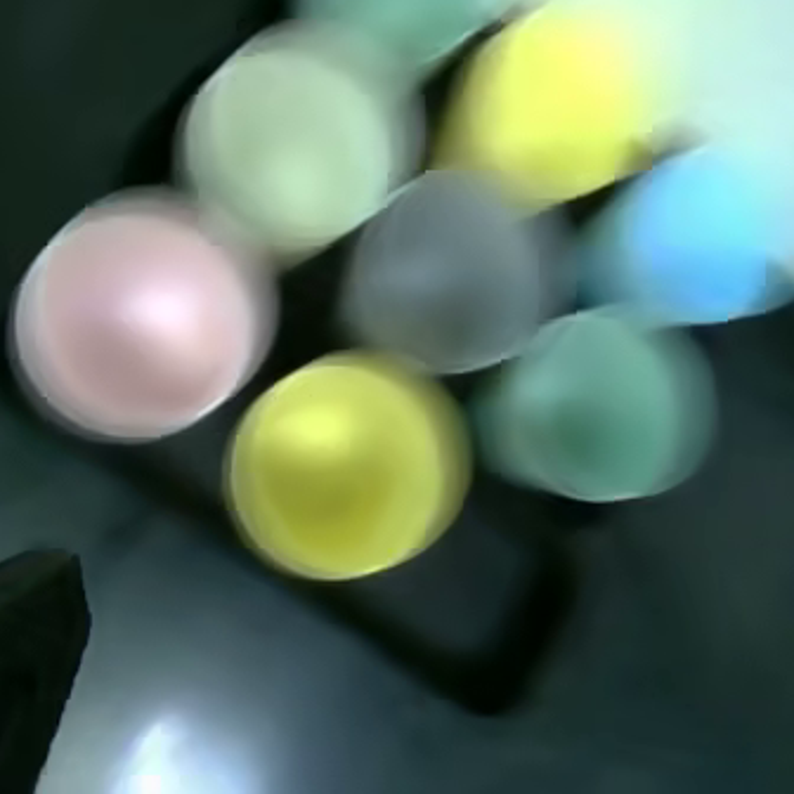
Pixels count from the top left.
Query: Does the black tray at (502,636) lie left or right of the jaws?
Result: right
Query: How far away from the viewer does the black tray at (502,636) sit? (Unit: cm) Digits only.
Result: 36.7
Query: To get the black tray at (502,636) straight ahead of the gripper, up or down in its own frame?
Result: down
